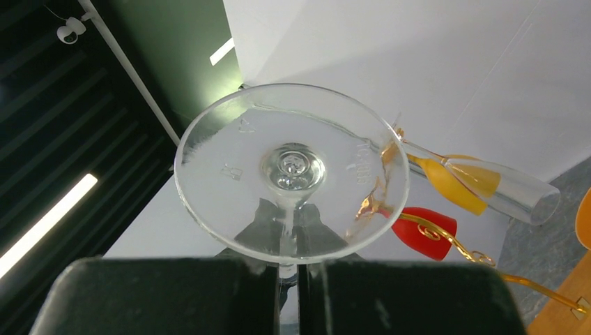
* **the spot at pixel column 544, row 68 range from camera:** 1.8 feet.
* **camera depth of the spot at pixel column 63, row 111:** 6.1 feet.
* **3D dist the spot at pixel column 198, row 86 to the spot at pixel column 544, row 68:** 5.8 feet.
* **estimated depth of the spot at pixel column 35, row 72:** 5.5 feet.
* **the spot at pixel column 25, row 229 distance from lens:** 6.3 feet.
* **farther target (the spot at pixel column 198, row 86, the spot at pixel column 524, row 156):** The spot at pixel column 198, row 86.
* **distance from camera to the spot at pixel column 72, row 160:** 6.6 feet.
